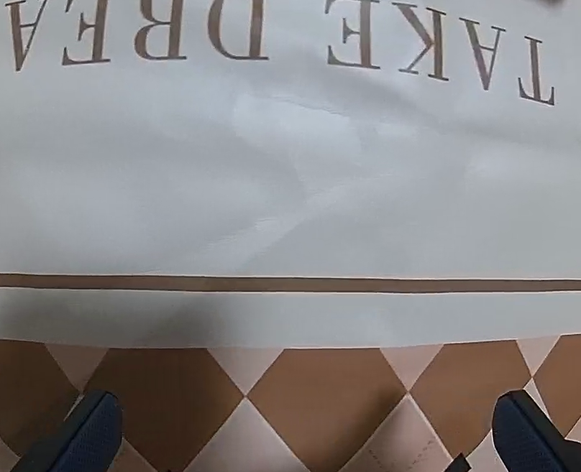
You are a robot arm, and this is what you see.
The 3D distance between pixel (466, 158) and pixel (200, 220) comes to 0.096m.
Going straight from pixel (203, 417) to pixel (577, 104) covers 0.197m.
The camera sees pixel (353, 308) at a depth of 0.152m.
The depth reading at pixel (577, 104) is 0.155m.
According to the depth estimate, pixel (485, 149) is 0.152m from the camera.
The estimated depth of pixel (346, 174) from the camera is 0.147m.
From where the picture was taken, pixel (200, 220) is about 0.143m away.
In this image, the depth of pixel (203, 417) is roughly 0.149m.
